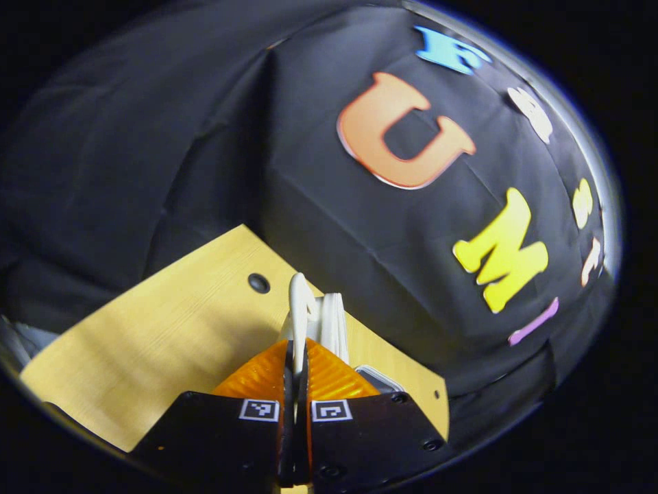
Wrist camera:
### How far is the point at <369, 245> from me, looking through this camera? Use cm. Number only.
49.4

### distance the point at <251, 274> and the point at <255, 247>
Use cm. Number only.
9.8

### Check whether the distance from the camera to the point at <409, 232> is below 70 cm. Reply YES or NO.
YES

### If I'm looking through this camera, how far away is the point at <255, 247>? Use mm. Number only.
480

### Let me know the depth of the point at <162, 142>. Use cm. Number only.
29.6

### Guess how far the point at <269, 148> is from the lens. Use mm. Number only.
415

